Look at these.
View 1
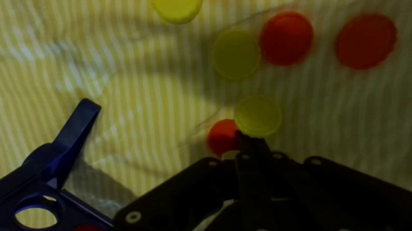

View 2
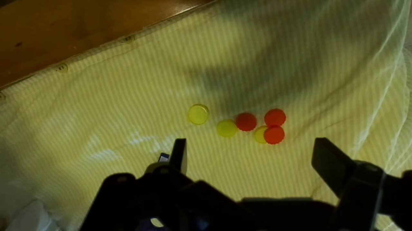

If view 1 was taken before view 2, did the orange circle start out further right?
Yes
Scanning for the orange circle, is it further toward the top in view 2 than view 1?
No
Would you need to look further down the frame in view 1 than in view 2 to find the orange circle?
No
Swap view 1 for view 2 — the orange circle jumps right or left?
Left
